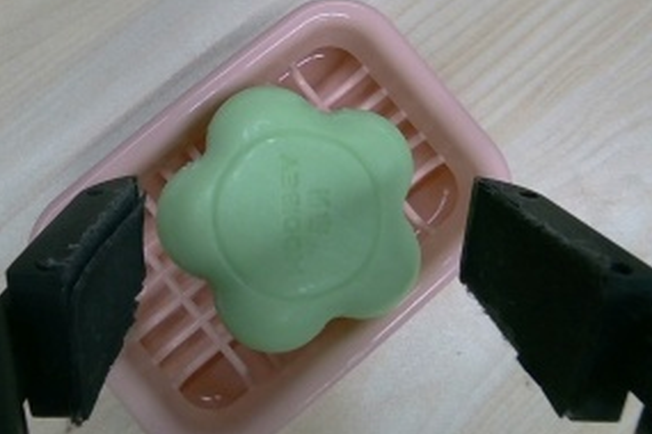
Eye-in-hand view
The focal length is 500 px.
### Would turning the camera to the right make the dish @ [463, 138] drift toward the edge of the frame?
No.

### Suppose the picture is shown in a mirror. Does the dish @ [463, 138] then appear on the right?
No.

